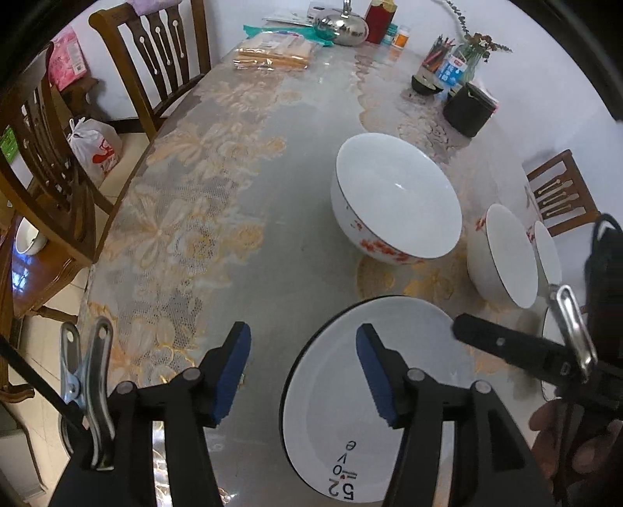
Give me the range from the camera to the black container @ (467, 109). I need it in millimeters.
311 mm
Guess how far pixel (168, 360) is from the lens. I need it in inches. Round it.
6 in
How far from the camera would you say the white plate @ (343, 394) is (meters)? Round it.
0.16 m
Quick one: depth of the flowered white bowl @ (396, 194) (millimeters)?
224 mm
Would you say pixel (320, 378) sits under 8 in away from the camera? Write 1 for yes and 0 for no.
1
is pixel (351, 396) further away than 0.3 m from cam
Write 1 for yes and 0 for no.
0
